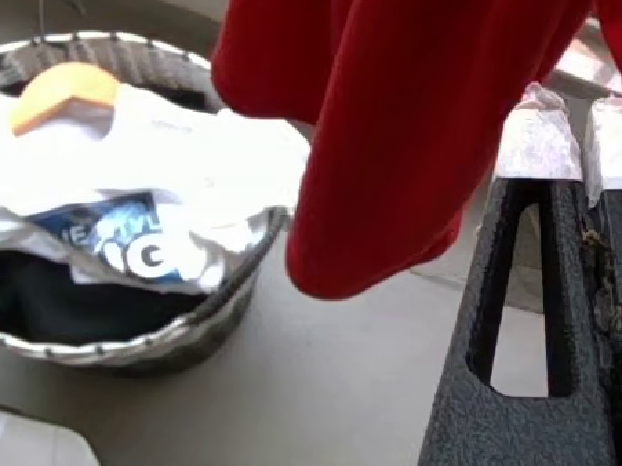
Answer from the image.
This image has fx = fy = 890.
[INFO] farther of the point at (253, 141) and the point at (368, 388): The point at (368, 388)
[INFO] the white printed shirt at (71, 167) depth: 92.6 cm
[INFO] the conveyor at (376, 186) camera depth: Can't see any conveyor
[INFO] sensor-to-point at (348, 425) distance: 114.9 cm
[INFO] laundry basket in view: Yes
